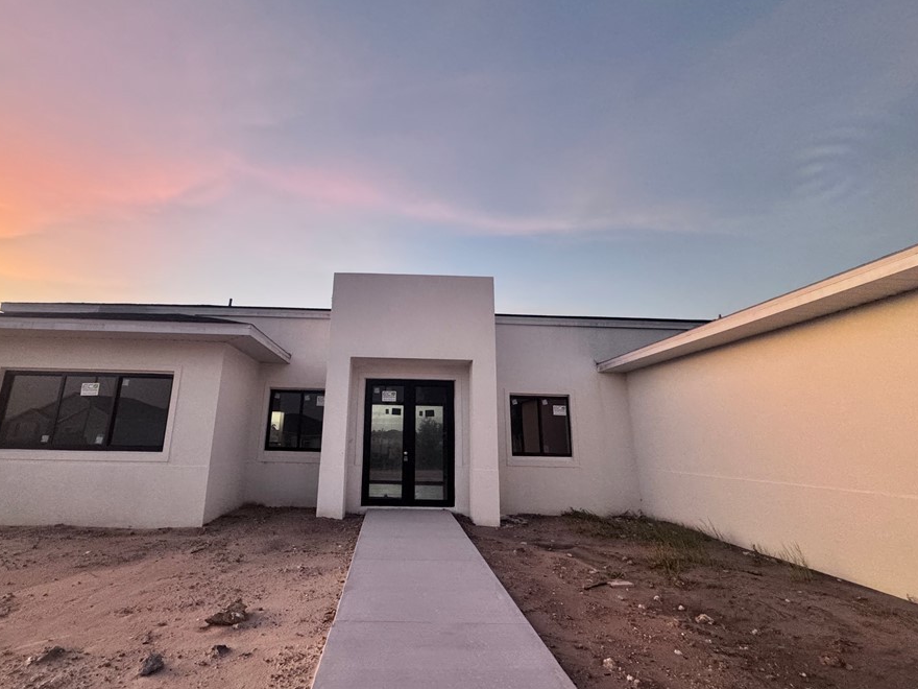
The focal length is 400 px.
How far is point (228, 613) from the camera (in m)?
3.570
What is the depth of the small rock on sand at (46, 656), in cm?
303.3
